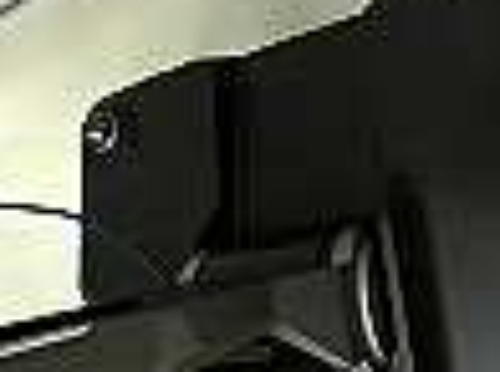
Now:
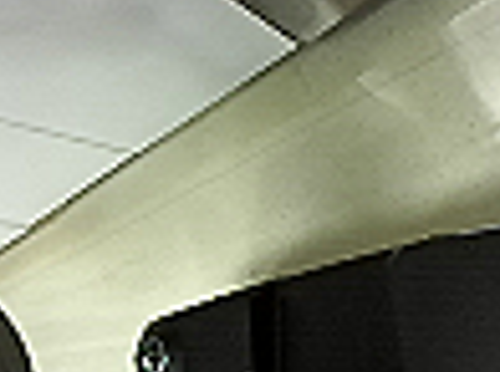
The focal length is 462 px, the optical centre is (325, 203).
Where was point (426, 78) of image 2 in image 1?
out of view
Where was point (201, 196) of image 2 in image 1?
[142, 18]
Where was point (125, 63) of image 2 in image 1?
out of view
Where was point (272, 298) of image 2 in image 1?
[235, 73]
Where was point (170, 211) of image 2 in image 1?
[106, 36]
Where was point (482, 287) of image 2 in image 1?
[463, 12]
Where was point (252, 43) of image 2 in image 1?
out of view
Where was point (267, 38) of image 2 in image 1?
out of view
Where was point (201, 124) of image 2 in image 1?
out of view
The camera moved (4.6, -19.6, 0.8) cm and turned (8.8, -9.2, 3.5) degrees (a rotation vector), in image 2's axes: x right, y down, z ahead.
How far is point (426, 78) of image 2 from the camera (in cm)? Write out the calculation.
Match in image 1: out of view, so can't triangulate
Depth ≈ 79.0 cm
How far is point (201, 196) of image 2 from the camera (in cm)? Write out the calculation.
Match in image 1: (142, 18)
Lens distortion: small
Without the rotation = (142, 18) rotated by (-8.8, 9.2, -3.5) degrees = (222, 111)
Parallax in y = 111 - 196 = -85 px
Pixels from centre = 111 - 203 = -92 px
Depth = (focal length * move down - pixels from centre * move ahead) / parallax = (462 * (-19.6) - (-92) * 0.8) / (-85) = (-9055.2 - (-73.6)) / (-85) = -8981.6 / (-85) = 105.7 cm
